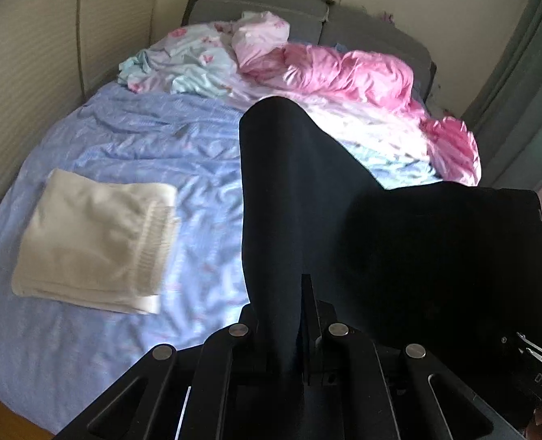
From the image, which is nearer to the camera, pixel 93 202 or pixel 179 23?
pixel 93 202

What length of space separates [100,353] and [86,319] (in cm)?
6.2

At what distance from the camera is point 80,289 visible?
0.292 metres

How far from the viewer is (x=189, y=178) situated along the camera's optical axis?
488mm

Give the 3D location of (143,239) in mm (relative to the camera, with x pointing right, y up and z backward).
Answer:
(-192, -29, -340)

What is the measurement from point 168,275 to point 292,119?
33.0cm

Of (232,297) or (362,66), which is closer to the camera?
(232,297)

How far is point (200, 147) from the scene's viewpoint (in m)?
0.528

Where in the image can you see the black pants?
(413, 235)

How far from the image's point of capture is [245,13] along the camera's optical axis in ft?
3.604

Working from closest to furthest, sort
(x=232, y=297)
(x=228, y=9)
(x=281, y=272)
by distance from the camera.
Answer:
(x=281, y=272) → (x=232, y=297) → (x=228, y=9)

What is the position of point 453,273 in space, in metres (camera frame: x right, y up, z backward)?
(0.149, -0.044, -0.161)

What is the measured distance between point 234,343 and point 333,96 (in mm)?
821

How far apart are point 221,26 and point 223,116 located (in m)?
0.814

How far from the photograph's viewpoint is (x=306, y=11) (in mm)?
1213

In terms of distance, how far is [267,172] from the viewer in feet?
0.439

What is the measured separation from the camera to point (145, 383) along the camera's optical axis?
0.183 feet

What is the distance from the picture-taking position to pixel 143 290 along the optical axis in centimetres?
30.8
